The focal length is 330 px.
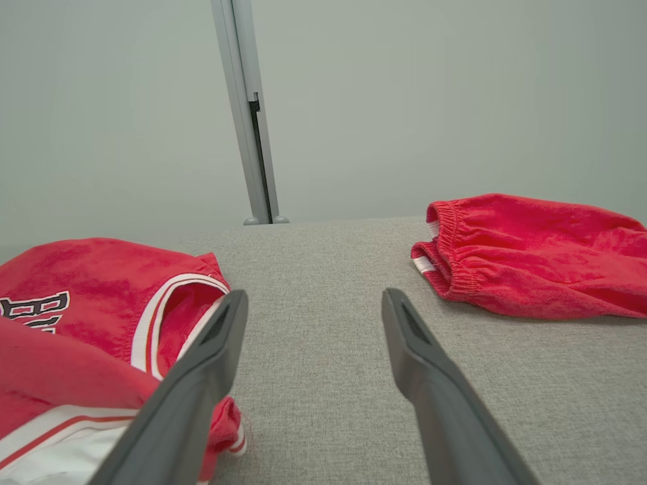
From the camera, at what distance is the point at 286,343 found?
237 millimetres

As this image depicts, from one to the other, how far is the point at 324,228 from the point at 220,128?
413 millimetres

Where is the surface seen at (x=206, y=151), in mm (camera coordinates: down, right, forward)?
(-196, -254, 729)

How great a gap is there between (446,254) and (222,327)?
219mm

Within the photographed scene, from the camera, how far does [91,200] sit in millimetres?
773

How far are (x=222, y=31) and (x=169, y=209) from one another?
38.9cm

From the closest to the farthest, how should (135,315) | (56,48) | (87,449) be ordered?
(87,449) < (135,315) < (56,48)

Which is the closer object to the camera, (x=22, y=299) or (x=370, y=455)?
(x=370, y=455)

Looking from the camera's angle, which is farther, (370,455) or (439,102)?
(439,102)

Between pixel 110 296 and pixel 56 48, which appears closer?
pixel 110 296

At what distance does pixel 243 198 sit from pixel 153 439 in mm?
747

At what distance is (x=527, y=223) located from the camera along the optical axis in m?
0.322

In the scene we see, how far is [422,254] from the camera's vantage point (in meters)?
0.317

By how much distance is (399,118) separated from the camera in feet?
2.303

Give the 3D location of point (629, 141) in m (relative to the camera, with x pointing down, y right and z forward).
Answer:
(-0.212, 0.639, 0.718)

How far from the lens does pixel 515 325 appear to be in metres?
0.246

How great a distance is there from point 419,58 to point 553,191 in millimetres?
419

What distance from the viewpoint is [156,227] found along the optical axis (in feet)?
2.615

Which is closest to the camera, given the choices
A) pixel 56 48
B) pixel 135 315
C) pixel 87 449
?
pixel 87 449

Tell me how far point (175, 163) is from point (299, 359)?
653mm

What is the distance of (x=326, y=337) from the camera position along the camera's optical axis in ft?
0.790

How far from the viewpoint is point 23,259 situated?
0.275 m

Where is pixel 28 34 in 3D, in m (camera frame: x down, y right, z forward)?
(-0.404, -0.567, 0.624)
